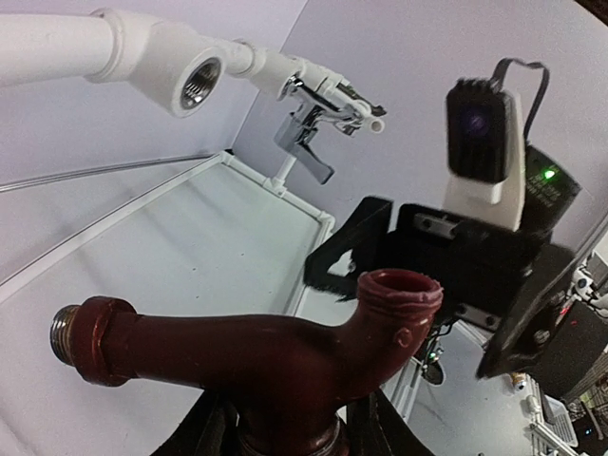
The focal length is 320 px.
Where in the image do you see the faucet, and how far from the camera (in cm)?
(256, 351), 7.1 cm

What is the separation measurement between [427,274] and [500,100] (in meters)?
0.114

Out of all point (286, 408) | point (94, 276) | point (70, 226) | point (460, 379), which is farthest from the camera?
point (460, 379)

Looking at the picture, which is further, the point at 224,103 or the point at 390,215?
the point at 224,103

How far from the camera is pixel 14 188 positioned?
1.518ft

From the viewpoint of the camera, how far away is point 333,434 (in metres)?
0.073

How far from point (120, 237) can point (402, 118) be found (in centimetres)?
73.7

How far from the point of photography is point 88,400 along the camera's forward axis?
0.294m

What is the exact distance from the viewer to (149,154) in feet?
2.618

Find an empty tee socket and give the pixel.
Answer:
(198,84)

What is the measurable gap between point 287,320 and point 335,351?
0.015 m

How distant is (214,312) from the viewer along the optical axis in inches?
20.27

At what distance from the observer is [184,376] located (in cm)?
7.3

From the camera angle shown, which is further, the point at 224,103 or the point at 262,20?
the point at 224,103

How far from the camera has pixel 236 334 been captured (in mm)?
75

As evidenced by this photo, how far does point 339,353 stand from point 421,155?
834 mm

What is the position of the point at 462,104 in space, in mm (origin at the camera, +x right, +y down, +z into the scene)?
(88, -62, 148)

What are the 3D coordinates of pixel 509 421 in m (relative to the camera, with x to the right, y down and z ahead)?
(0.549, 0.512, 0.596)

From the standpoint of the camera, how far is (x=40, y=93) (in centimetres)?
43.3
